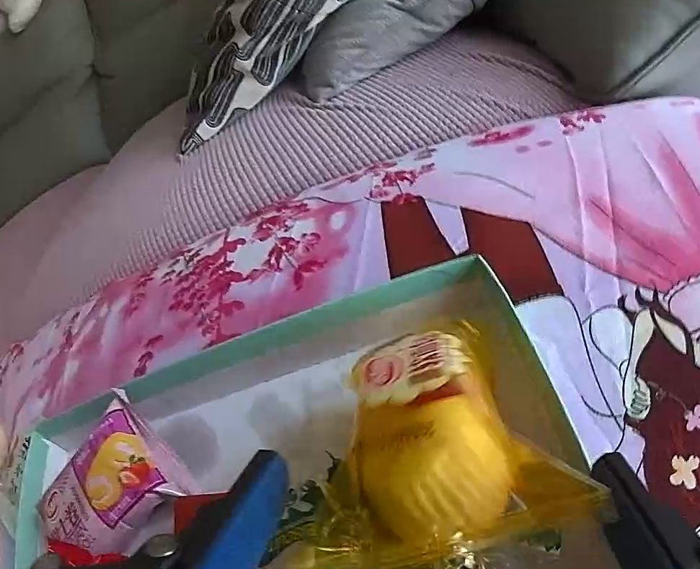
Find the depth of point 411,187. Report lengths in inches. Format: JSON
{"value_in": 10.9}
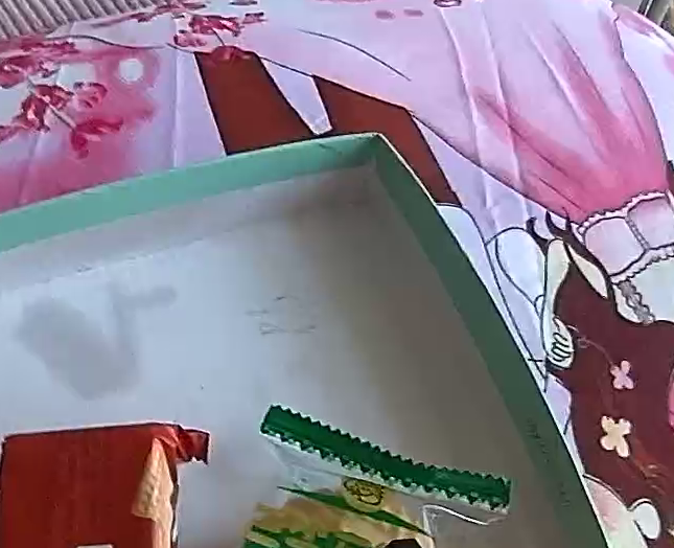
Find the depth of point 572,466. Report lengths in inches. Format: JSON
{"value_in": 5.9}
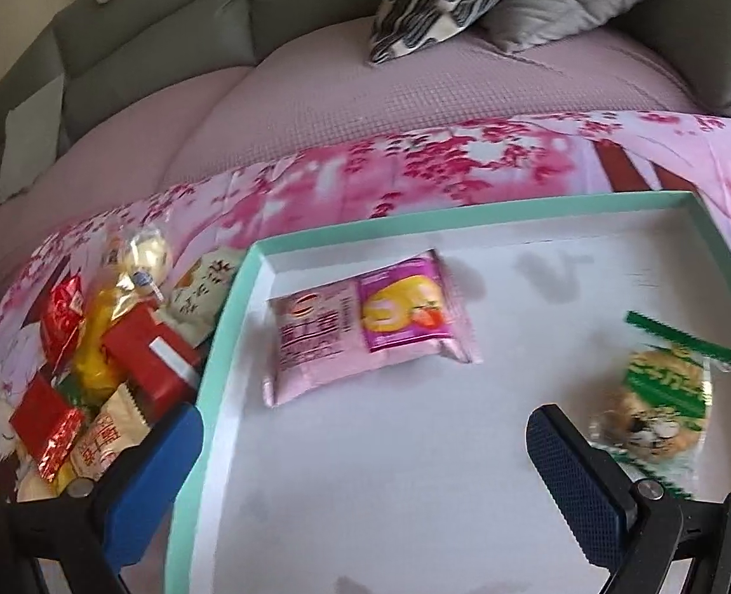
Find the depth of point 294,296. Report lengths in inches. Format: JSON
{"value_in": 8.0}
